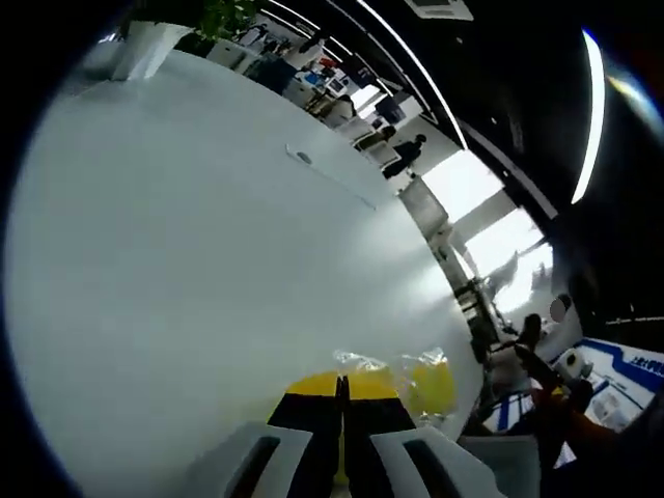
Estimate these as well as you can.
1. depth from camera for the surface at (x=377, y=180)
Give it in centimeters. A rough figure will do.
~86 centimeters
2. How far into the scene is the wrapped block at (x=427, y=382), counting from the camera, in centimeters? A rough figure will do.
~24 centimeters
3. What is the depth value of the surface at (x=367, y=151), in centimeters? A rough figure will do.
~260 centimeters
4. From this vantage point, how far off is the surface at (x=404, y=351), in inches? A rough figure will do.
~11 inches
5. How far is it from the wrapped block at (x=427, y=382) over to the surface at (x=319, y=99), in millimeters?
~3512 millimeters
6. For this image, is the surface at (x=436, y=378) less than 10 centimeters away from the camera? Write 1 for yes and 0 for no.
0
